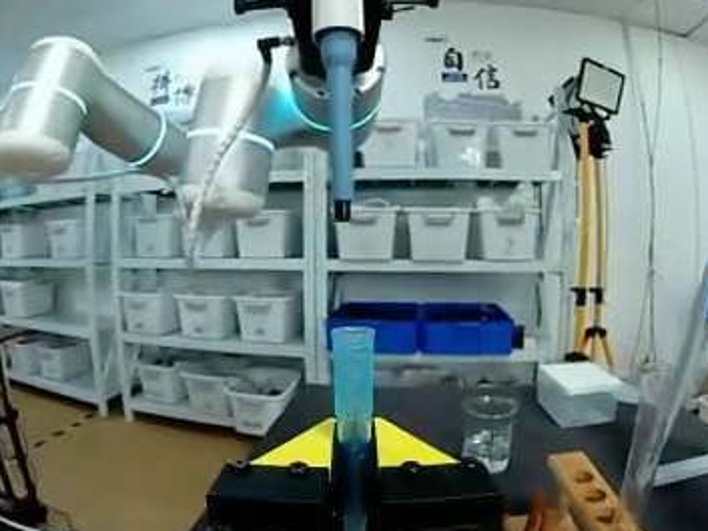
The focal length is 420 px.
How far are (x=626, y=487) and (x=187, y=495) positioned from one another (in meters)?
1.75

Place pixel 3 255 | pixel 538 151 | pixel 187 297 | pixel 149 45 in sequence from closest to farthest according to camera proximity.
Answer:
pixel 538 151 → pixel 187 297 → pixel 3 255 → pixel 149 45

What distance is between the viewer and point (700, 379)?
6.849 feet

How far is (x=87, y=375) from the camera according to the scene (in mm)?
2453

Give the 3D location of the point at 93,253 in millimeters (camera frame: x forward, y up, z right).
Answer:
(2132, 73, -1519)

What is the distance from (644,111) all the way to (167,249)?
305.6cm

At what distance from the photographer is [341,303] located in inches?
95.10

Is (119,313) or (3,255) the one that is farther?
(3,255)

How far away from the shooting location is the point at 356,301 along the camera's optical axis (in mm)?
2454

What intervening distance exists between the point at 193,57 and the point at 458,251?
2250 mm

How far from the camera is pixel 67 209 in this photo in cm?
268.6

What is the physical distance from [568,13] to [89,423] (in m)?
4.00

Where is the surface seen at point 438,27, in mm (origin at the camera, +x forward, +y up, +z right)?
(2335, 1509, 528)

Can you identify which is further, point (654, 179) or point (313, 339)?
point (654, 179)

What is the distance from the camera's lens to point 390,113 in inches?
94.49

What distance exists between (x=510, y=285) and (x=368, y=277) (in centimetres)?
83.9

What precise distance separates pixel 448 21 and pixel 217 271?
84.67 inches

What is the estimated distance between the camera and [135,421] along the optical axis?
2121 millimetres

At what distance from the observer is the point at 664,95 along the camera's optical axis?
7.032 ft

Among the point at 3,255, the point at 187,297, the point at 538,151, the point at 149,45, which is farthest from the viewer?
the point at 149,45

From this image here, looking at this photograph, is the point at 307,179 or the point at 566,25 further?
the point at 566,25

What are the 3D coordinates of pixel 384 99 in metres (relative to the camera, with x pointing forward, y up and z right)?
(2.401, 0.999, 0.179)

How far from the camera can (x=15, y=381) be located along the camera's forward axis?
2.42 meters
